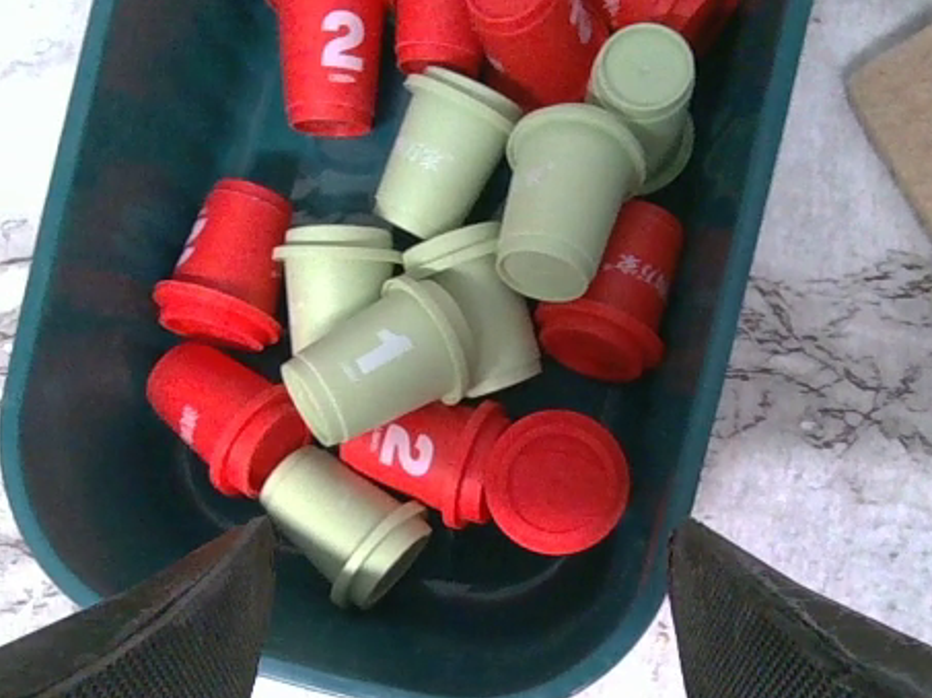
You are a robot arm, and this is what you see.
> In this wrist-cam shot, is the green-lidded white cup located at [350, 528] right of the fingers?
No
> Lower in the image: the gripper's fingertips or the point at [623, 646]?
In the image, the point at [623, 646] appears lower than the gripper's fingertips.
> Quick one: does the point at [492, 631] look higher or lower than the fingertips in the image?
The point at [492, 631] is lower in the image.
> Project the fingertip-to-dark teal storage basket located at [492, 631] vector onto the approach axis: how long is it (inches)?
Roughly 1 in ahead of the tips.
